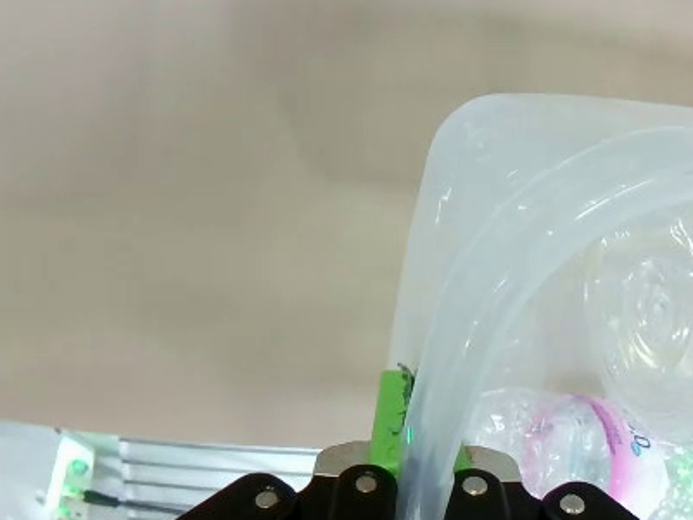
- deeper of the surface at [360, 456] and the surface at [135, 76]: The surface at [135, 76].
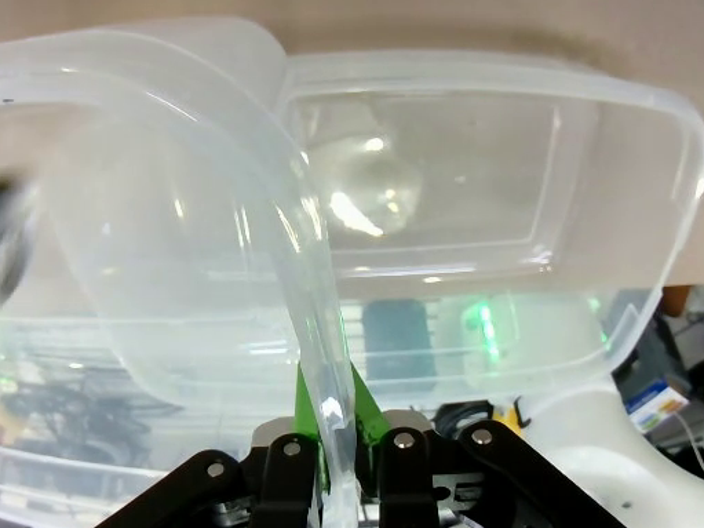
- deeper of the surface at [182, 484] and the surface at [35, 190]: The surface at [35, 190].
